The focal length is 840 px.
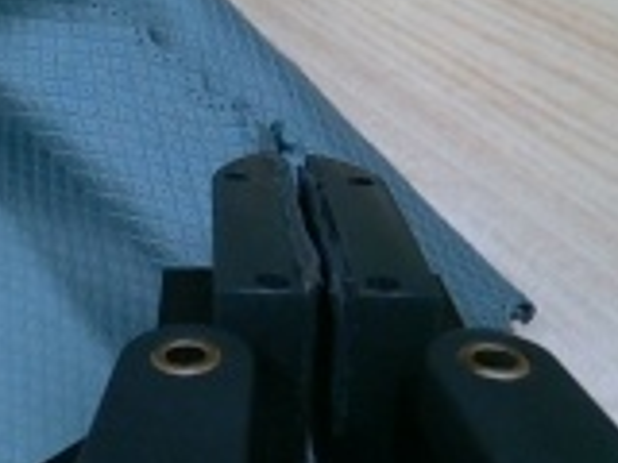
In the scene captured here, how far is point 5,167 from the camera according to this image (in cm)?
15.0

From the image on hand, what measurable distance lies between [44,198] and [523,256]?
8.5 cm

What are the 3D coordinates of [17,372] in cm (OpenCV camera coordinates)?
(-4.6, 2.2, 13.0)

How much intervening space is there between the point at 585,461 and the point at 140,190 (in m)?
0.075

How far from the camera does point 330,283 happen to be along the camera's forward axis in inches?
3.06

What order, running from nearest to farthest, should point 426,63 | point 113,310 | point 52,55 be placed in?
point 113,310 < point 52,55 < point 426,63

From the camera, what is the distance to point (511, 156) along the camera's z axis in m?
0.167

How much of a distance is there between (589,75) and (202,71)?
8.9cm

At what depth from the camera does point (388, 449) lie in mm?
77

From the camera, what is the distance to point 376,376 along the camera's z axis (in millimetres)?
74

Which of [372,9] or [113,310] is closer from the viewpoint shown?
[113,310]

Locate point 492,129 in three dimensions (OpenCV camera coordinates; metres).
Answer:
(0.036, -0.020, 0.171)

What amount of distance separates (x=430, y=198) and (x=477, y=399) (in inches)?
3.93

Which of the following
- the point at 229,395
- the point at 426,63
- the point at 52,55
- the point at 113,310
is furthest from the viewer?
the point at 426,63

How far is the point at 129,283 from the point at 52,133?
0.034m

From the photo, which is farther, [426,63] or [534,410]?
[426,63]

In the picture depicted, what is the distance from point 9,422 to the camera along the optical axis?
0.128m

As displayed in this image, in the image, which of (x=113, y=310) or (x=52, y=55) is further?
(x=52, y=55)

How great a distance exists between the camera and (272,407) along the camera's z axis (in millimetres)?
75

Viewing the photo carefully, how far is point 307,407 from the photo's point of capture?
0.076 metres

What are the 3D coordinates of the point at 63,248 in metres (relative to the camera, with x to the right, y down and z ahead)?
(-0.039, 0.003, 0.130)

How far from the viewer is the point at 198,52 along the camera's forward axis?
0.432 ft

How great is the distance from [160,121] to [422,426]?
68 millimetres
